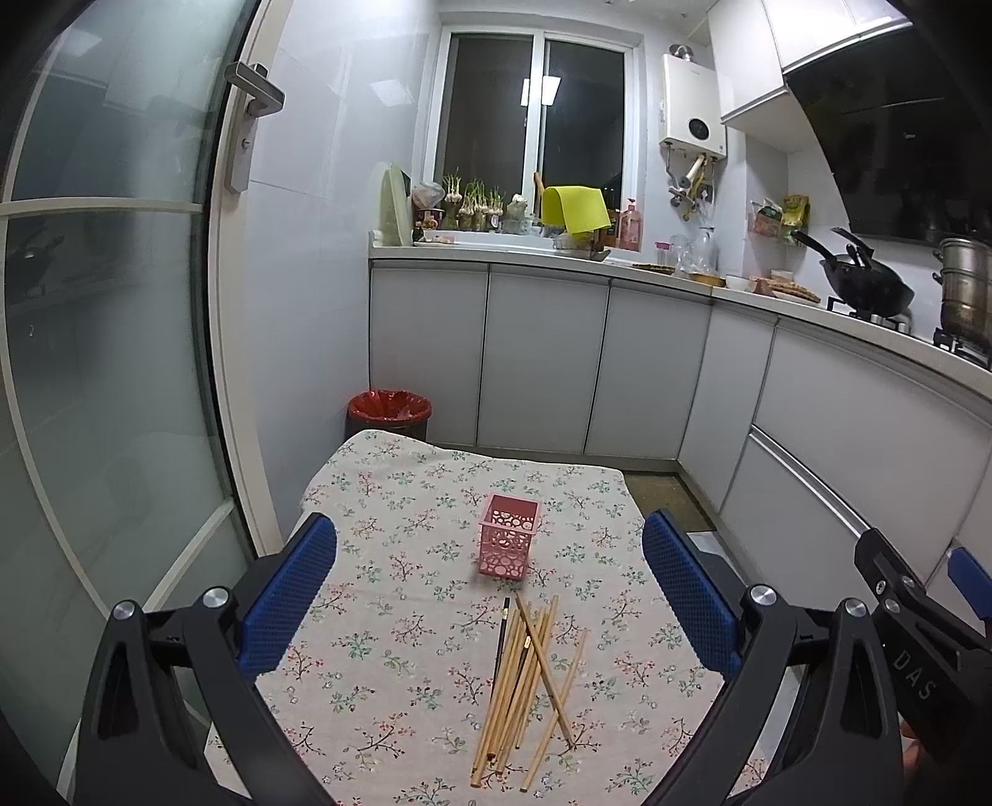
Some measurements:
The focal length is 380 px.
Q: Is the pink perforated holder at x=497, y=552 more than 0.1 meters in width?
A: nope
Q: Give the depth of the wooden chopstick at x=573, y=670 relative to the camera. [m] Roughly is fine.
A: 0.36 meters
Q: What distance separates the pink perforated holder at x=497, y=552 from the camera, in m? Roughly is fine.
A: 0.50 meters
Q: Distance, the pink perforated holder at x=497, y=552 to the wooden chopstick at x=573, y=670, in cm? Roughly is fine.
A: 20 centimeters
